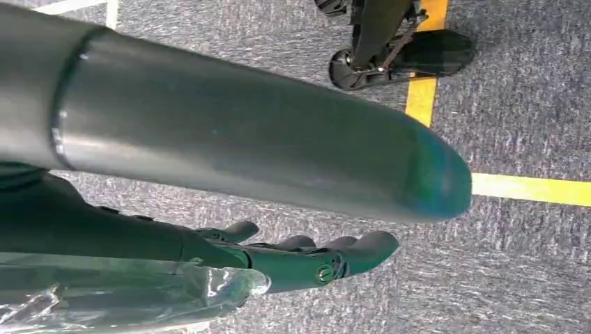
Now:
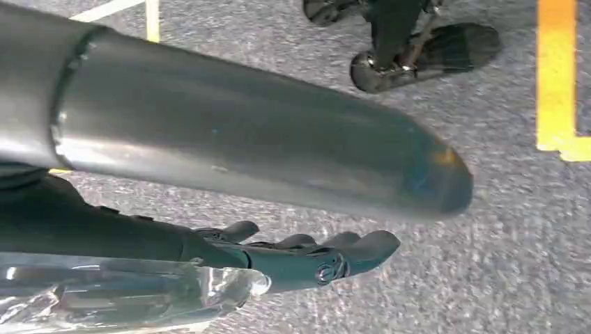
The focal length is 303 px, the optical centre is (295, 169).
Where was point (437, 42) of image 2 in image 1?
[414, 47]
